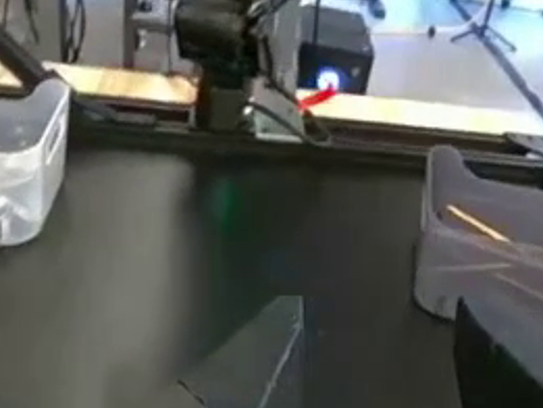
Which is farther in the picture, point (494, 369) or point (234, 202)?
point (234, 202)

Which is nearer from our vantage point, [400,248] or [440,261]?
[440,261]

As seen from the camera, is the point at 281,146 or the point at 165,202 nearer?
the point at 165,202

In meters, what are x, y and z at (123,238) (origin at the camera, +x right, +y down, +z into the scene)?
(-0.115, 0.027, 0.544)

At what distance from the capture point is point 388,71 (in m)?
3.331

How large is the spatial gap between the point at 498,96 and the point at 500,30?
1225 millimetres

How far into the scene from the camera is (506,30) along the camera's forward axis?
4250 mm

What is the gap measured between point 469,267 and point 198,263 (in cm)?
20.3

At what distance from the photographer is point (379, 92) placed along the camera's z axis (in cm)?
310.2

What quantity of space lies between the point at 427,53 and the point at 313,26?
1.611 meters

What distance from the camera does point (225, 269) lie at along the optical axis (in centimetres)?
52.5

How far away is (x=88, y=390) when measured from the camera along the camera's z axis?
412mm

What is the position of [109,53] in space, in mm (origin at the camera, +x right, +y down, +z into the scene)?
(-643, -605, 2793)

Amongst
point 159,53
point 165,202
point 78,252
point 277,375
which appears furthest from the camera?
point 159,53

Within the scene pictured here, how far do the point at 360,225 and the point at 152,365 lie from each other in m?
0.240

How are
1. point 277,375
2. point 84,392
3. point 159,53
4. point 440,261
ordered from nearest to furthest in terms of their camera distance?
point 277,375, point 84,392, point 440,261, point 159,53

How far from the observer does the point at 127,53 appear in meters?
2.856

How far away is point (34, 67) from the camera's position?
0.633m

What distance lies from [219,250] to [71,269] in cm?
11.1

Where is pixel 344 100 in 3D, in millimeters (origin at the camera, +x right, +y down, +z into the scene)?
(88, -121, 799)

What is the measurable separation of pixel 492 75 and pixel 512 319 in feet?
11.913

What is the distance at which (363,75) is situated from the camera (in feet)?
6.908

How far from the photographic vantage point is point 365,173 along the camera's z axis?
2.234ft
